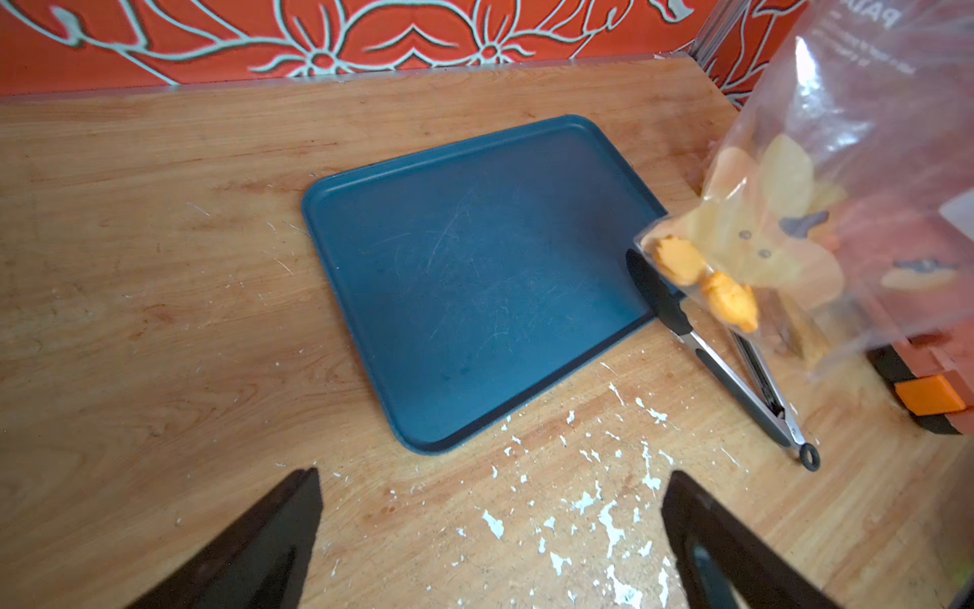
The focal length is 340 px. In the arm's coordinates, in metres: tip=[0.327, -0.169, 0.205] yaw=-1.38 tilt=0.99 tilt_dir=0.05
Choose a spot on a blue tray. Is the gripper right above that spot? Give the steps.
Blue tray: pixel (475, 237)
Where the gripper would land: (441, 492)
Gap right in the picture ≈ 0.019 m
Gap up in the picture ≈ 0.217 m
Picture right, in the arm's axes = (cos(yaw), sin(yaw)) = (cos(-1.38), sin(-1.38)) = (0.190, -0.982)
Picture up, in the arm's axes = (-sin(yaw), cos(yaw)) = (0.982, 0.190)
Move = gap right × picture right + gap up × picture up = 0.019 × (0.190, -0.982) + 0.217 × (0.982, 0.190) = (0.217, 0.023) m
New position = tip + move = (0.327, -0.169) + (0.217, 0.023) = (0.544, -0.146) m
Distance to move = √(0.217² + 0.023²) = 0.218 m
Lined up (within 0.02 m)? 0.218 ≥ 0.02, so no
